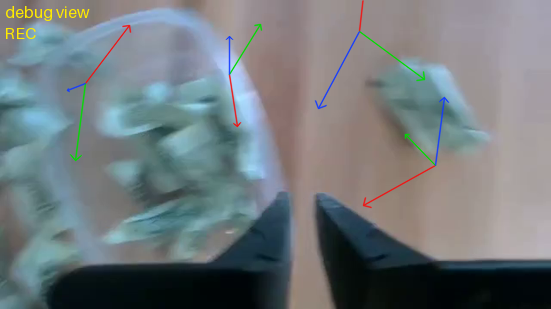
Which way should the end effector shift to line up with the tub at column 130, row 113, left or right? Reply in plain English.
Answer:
Hmm, left.
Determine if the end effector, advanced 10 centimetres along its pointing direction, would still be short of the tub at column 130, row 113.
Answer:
no
